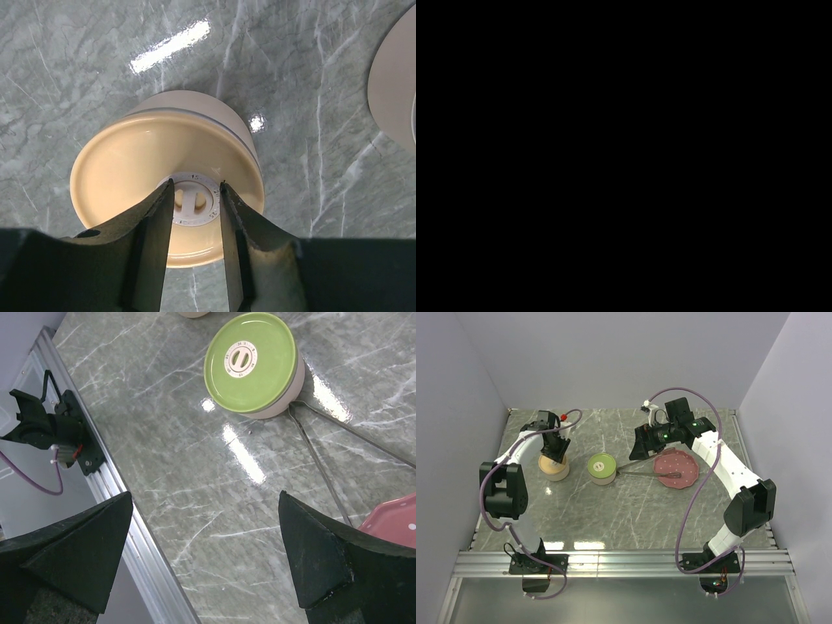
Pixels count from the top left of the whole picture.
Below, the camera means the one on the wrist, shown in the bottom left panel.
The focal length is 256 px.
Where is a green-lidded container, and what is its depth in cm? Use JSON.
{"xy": [252, 361], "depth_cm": 29.8}
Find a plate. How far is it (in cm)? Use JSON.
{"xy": [396, 517], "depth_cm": 28.1}
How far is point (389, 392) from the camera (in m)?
0.291
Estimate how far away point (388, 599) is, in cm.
5.8
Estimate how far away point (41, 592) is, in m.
0.073
